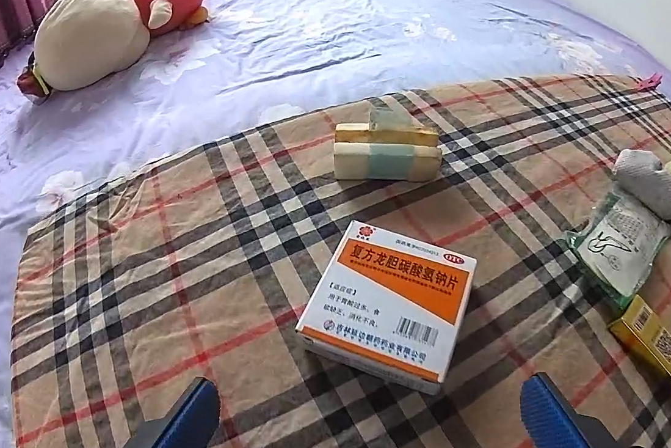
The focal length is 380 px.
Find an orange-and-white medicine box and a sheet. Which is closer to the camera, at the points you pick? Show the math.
Orange-and-white medicine box: at (387, 302), depth ~ 12.3 cm
Sheet: at (342, 24), depth ~ 75.8 cm
Compare the depths: 12.3 < 75.8
Answer: orange-and-white medicine box
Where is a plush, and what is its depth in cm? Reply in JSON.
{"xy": [116, 30], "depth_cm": 55.8}
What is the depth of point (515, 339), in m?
0.135
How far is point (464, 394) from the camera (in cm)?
12.4
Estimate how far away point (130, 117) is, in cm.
55.8
